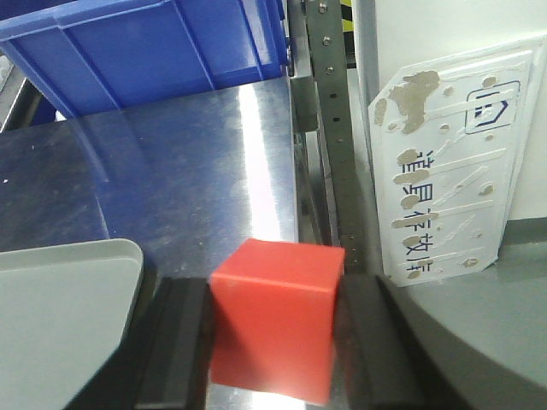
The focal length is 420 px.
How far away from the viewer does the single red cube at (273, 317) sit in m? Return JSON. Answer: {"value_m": 0.111}
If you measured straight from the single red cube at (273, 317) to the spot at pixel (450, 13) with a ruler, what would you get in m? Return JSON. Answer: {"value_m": 0.727}
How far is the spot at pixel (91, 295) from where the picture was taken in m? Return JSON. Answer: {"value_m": 0.358}
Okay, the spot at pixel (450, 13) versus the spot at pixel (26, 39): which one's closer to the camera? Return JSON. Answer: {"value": "spot at pixel (26, 39)"}
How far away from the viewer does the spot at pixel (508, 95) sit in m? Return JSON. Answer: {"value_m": 0.783}
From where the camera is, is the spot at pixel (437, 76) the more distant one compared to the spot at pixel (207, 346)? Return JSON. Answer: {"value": true}
